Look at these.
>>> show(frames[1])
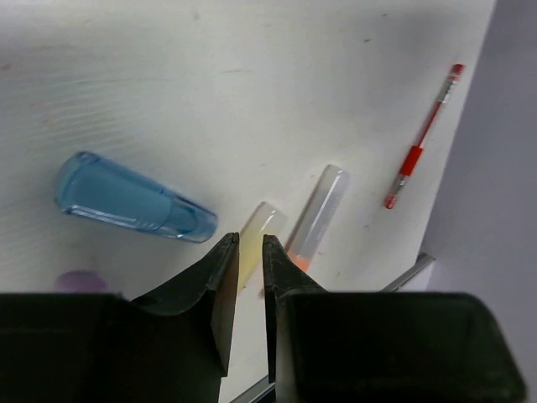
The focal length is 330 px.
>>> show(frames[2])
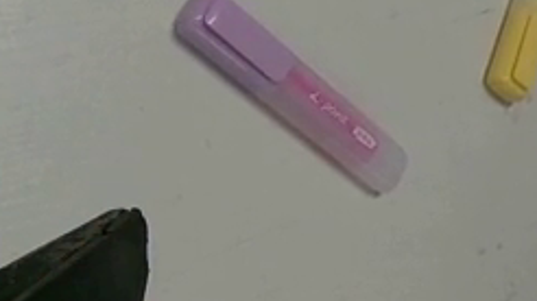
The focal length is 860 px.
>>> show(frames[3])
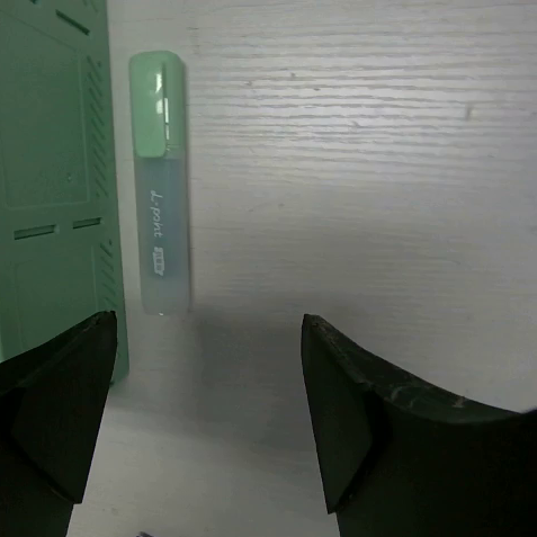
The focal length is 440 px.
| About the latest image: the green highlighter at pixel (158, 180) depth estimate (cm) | 19.5 |
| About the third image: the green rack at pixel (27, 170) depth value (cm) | 14.8 |
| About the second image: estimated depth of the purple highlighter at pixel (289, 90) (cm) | 33.8 |
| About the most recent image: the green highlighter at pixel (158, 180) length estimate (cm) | 11.8 |
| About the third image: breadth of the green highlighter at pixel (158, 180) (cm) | 2.4 |
